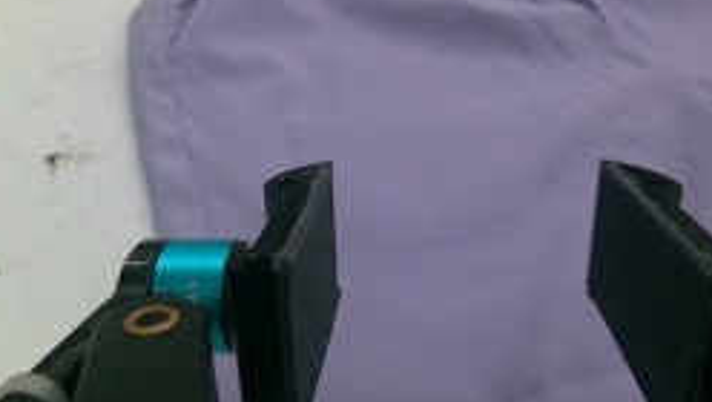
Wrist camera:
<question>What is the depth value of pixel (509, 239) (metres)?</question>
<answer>0.195 metres</answer>
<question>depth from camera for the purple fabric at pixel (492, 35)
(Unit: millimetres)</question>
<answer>278 millimetres</answer>
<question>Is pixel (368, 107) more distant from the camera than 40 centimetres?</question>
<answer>no</answer>
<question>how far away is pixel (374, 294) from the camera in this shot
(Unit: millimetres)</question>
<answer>177 millimetres</answer>
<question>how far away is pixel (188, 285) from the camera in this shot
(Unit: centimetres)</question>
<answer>8.4 centimetres</answer>
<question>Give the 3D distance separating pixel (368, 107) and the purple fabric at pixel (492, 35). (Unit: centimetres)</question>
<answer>8.1 centimetres</answer>
